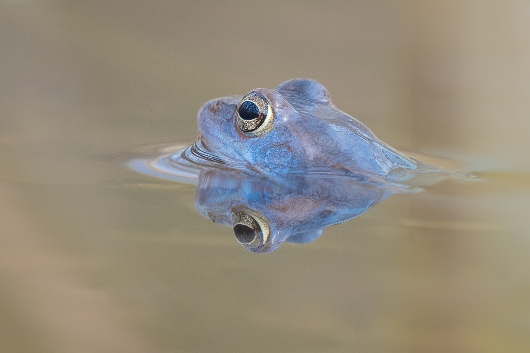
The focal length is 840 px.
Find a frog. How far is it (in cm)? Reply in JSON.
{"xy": [297, 137], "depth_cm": 13.4}
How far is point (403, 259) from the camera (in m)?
0.102
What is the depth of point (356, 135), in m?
0.136
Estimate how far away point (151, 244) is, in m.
0.101
